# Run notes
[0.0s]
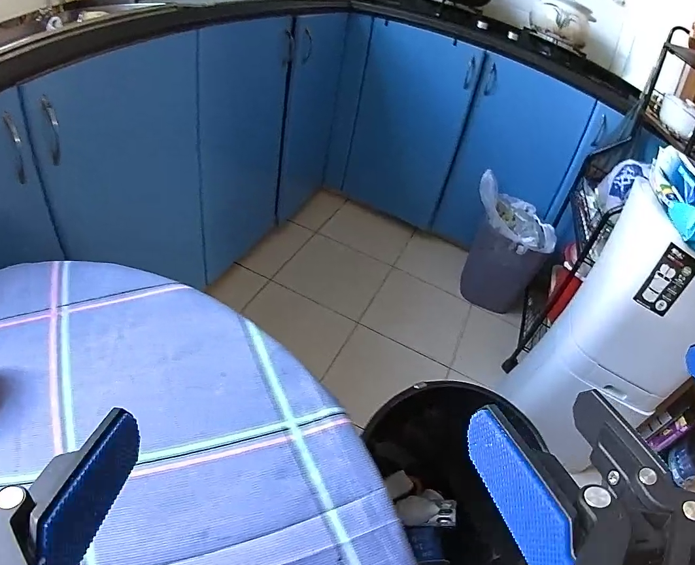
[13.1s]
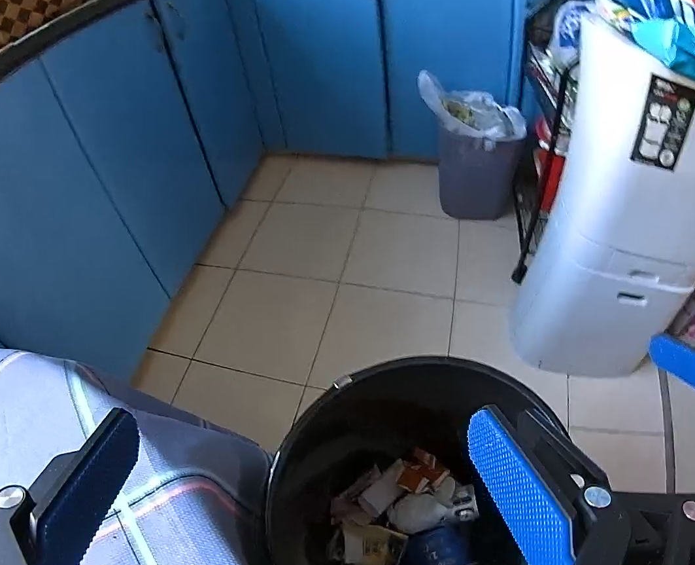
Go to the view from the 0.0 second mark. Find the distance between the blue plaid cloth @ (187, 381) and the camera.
Around 279 mm
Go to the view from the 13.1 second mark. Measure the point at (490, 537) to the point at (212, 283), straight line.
Around 936 mm
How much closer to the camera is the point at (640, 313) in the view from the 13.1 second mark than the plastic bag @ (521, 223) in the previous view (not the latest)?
524 mm
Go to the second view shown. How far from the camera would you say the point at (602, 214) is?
Around 537 mm
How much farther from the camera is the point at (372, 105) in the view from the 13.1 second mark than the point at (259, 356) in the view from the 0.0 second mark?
891 mm
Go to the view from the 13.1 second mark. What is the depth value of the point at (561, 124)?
Around 656 mm
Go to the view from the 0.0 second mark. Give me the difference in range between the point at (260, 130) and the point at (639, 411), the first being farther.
Around 288 mm
